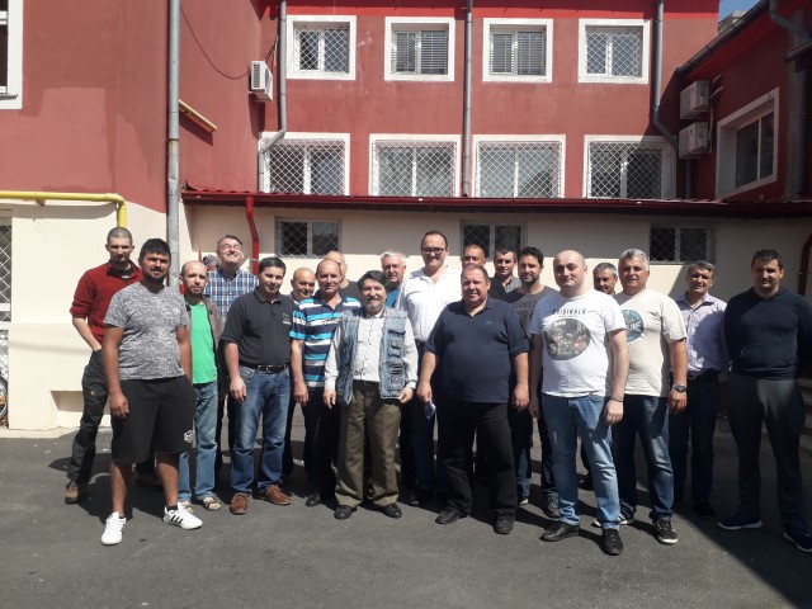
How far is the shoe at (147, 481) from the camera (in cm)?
479.5
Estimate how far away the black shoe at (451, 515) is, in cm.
418.6
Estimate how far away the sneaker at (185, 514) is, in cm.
402.6
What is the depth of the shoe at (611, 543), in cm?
377.0
